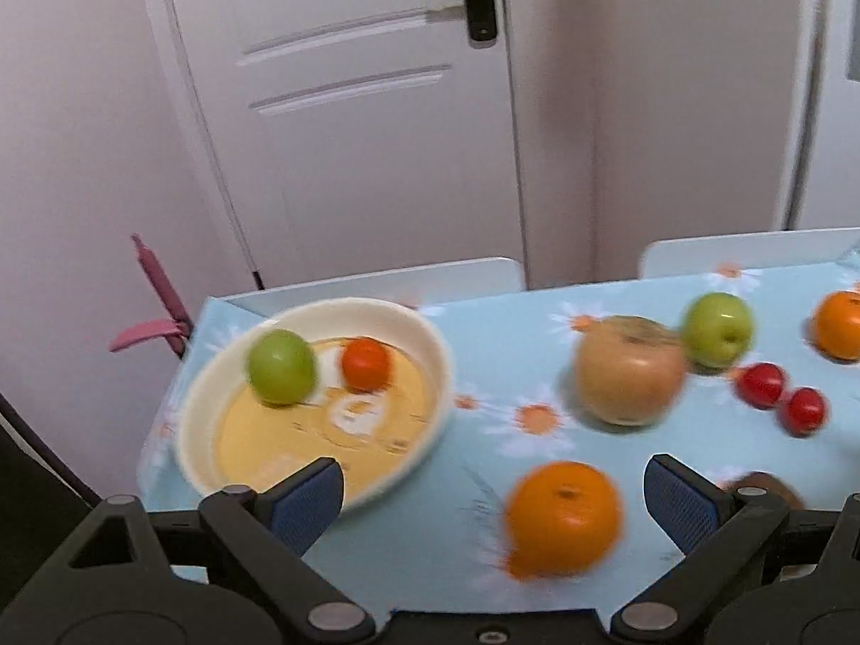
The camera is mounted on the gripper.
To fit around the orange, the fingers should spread 6.0cm.
